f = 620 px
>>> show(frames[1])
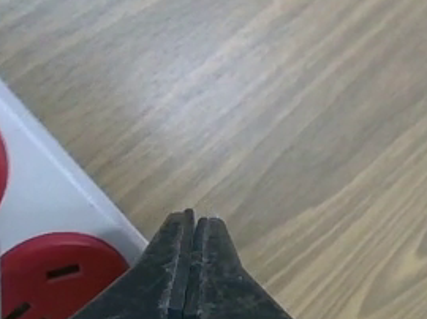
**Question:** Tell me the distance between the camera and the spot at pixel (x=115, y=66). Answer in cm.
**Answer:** 17.5 cm

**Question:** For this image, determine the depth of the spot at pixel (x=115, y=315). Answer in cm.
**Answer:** 8.8 cm

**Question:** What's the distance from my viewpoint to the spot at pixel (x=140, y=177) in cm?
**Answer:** 18.4 cm

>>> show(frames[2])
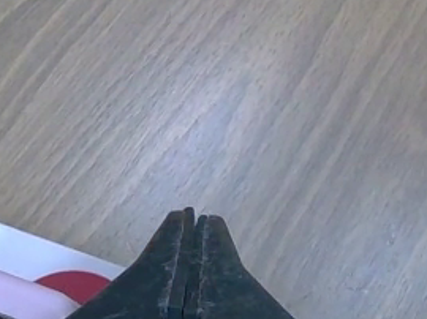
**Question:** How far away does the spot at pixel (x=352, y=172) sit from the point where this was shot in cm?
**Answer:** 22.1 cm

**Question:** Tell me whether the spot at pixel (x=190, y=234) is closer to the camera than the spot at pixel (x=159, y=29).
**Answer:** yes

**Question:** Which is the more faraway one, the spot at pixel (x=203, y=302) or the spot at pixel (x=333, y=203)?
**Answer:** the spot at pixel (x=333, y=203)

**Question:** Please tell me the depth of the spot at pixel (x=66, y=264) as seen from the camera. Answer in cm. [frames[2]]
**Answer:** 19.5 cm

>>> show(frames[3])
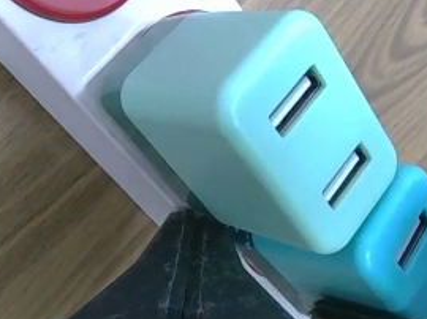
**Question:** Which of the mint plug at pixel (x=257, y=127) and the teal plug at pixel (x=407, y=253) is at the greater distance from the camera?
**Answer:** the teal plug

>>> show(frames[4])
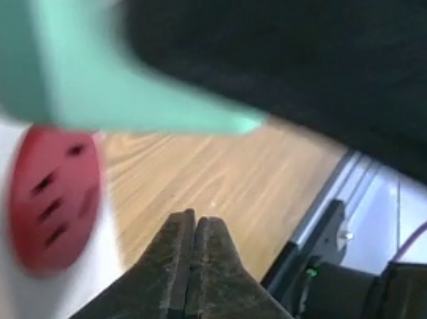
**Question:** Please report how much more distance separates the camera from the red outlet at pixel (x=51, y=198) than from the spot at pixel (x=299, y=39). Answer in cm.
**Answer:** 4.7 cm

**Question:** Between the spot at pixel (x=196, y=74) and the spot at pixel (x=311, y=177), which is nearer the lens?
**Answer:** the spot at pixel (x=196, y=74)

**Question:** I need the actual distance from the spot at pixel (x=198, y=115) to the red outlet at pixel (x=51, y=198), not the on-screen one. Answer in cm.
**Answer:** 4.4 cm

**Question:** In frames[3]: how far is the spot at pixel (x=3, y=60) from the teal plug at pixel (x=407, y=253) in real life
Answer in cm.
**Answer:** 9.3 cm

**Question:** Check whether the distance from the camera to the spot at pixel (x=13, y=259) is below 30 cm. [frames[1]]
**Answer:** yes

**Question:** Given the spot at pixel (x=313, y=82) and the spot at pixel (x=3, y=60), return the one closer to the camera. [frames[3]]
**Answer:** the spot at pixel (x=313, y=82)

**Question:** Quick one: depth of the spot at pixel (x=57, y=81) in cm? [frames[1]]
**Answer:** 16.7 cm

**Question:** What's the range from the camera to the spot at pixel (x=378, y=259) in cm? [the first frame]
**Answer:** 24.1 cm

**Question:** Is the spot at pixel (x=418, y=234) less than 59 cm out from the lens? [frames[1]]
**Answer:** yes

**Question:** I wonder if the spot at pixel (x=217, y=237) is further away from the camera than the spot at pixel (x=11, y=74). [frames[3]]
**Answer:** no

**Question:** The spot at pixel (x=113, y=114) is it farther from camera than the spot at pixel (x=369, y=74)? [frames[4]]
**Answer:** yes

